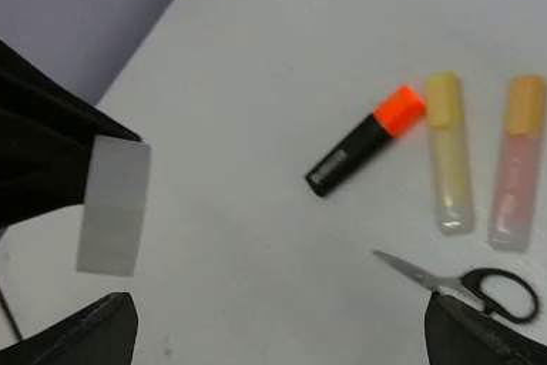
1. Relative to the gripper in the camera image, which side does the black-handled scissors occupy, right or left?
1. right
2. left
1
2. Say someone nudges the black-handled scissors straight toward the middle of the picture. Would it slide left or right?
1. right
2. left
2
